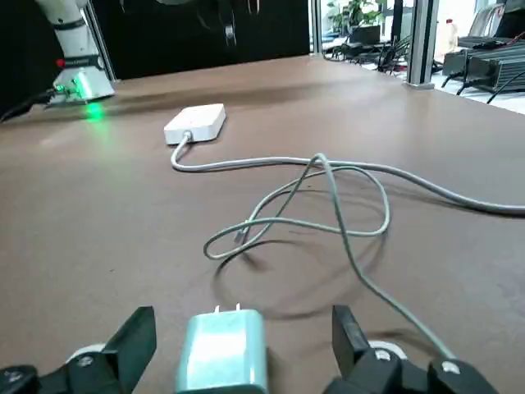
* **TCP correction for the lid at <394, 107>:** Not in this picture
* **pixel of the teal plug:** <223, 349>
